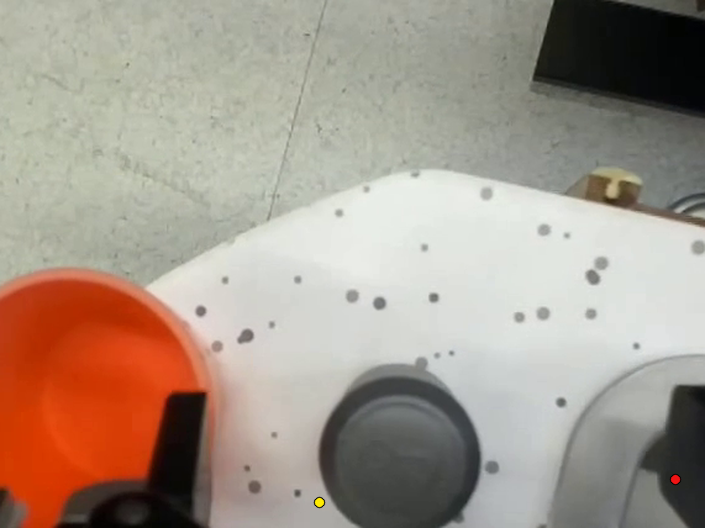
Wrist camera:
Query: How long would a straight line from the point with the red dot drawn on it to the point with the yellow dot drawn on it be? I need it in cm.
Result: Around 7.4 cm
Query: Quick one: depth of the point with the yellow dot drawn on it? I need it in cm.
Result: Around 19.7 cm
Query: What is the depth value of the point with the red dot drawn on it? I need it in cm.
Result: Around 16.7 cm
